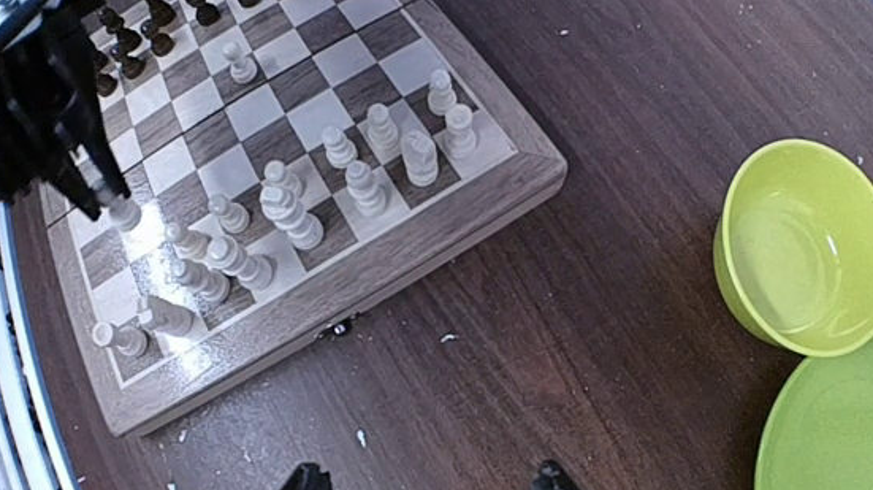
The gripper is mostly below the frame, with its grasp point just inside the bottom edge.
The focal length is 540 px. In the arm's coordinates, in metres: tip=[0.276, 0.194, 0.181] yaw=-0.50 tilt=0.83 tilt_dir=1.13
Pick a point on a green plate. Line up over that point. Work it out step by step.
Green plate: pixel (846, 457)
Spot straight below the gripper: (452, 448)
Offset right in the picture: about 0.225 m
Offset up in the picture: about -0.038 m
Picture right, in the arm's axes = (cos(yaw), sin(yaw)) = (cos(-0.50), sin(-0.50)) = (0.878, -0.479)
Picture up, in the arm's axes = (-sin(yaw), cos(yaw)) = (0.479, 0.878)
Move = offset right * picture right + offset up * picture up = 0.225 * (0.878, -0.479) + (-0.038) * (0.479, 0.878) = (0.179, -0.141) m
New position = tip + move = (0.276, 0.194) + (0.179, -0.141) = (0.455, 0.053) m
Distance to move = sqrt(0.179^2 + (-0.141)^2) = 0.228 m
Lined up to begin with (within 0.02 m)? 0.228 >= 0.02, so no
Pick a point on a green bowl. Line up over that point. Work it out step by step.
Green bowl: pixel (804, 243)
Spot straight below the gripper: (452, 448)
Offset right in the picture: about 0.208 m
Offset up in the picture: about 0.089 m
Picture right, in the arm's axes = (cos(yaw), sin(yaw)) = (cos(-0.50), sin(-0.50)) = (0.878, -0.479)
Picture up, in the arm's axes = (-sin(yaw), cos(yaw)) = (0.479, 0.878)
Move = offset right * picture right + offset up * picture up = 0.208 * (0.878, -0.479) + 0.089 * (0.479, 0.878) = (0.225, -0.021) m
New position = tip + move = (0.276, 0.194) + (0.225, -0.021) = (0.501, 0.173) m
Distance to move = sqrt(0.225^2 + (-0.021)^2) = 0.226 m
Lined up to begin with (within 0.02 m)? 0.226 >= 0.02, so no
